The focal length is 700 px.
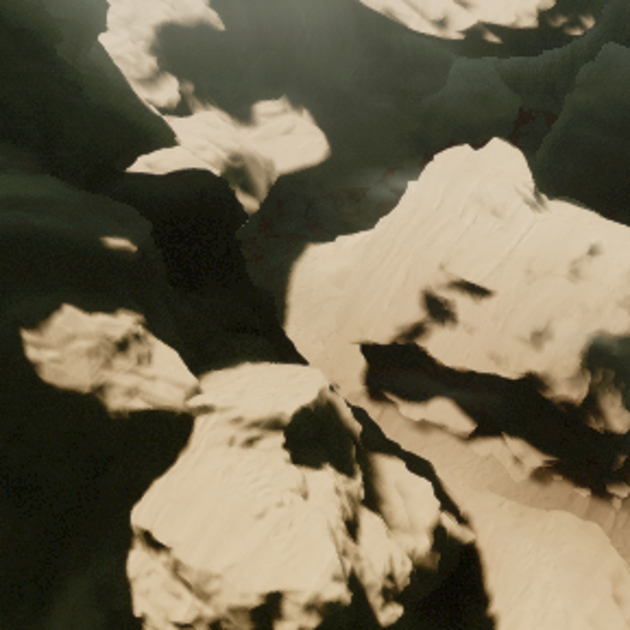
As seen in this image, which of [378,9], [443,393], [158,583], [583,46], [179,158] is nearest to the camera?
[158,583]

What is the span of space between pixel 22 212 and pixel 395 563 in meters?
14.4

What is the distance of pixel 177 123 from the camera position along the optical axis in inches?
1829

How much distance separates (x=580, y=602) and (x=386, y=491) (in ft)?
25.2

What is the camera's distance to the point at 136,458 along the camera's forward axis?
781 inches

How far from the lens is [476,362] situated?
108ft

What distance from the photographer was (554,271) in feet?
114

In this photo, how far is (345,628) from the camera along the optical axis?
15897 mm

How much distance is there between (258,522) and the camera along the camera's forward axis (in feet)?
57.1

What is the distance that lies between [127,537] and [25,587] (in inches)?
114

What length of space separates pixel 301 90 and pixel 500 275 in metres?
26.5

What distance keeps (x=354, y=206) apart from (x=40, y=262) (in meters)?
34.5

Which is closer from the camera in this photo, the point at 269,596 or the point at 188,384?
the point at 269,596

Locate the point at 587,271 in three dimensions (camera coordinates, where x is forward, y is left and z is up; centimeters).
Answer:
(3474, -1395, 208)

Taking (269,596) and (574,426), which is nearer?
(269,596)

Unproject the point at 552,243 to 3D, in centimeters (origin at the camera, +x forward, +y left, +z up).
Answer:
(3578, -1240, 353)

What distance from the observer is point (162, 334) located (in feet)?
71.9

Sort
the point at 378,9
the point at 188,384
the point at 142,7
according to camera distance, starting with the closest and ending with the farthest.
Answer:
the point at 188,384 < the point at 378,9 < the point at 142,7

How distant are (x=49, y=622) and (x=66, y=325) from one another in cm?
789

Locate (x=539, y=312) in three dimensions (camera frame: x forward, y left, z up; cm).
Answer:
(3297, -1093, -3)

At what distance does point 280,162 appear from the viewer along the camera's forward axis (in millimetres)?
50150

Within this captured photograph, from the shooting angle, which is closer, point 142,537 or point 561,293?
point 142,537

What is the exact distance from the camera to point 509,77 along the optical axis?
6909cm
